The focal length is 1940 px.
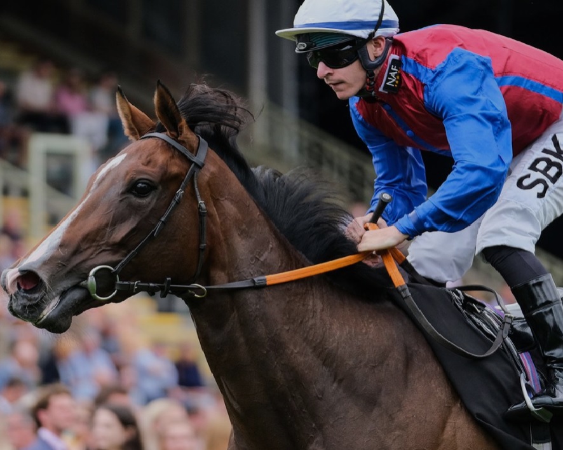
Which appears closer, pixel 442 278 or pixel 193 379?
pixel 442 278

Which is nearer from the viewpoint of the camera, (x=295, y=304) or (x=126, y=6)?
(x=295, y=304)

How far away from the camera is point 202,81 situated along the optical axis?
7285 millimetres

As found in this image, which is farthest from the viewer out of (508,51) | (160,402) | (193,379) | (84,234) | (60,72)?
(60,72)

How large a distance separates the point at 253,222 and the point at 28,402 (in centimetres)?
556

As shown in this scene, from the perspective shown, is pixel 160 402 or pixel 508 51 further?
pixel 160 402

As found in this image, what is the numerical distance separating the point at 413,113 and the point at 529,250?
2.27 feet

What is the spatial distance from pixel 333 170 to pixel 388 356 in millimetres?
22157

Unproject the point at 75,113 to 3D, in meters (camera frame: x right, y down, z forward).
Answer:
(-2.59, -1.40, 24.42)

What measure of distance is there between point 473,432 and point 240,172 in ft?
4.09

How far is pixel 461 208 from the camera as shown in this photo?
6.70m

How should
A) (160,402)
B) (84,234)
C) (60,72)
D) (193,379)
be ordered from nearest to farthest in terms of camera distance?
(84,234) < (160,402) < (193,379) < (60,72)

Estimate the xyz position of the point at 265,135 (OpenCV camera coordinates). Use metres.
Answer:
(-0.23, -1.35, 29.28)

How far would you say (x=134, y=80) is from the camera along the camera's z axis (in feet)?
102

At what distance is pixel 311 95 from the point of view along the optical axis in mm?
29656

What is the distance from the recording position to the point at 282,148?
2936 centimetres

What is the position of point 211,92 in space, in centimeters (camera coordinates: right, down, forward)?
(-25, -48, 705)

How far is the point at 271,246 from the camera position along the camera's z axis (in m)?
6.87

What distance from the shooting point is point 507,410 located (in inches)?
267

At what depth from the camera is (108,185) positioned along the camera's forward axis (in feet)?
20.8

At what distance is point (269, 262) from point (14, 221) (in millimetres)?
12715

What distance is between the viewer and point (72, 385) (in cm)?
1506

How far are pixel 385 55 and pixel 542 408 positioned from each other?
57.6 inches
